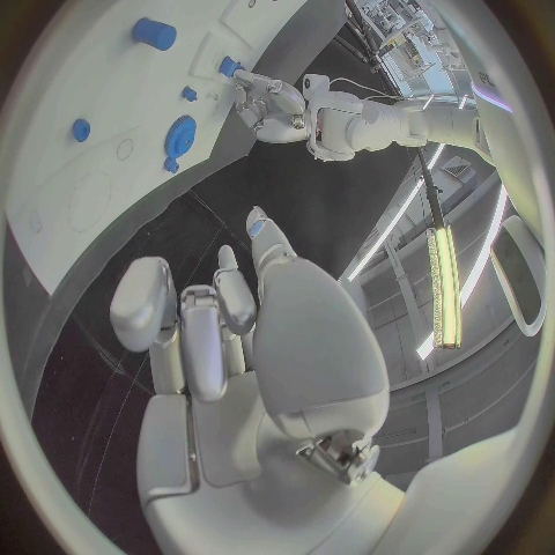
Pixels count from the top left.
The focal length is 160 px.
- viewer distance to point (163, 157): 7.4 in
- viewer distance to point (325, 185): 39.2 in
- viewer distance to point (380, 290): 97.6 in
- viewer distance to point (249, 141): 22.3 in
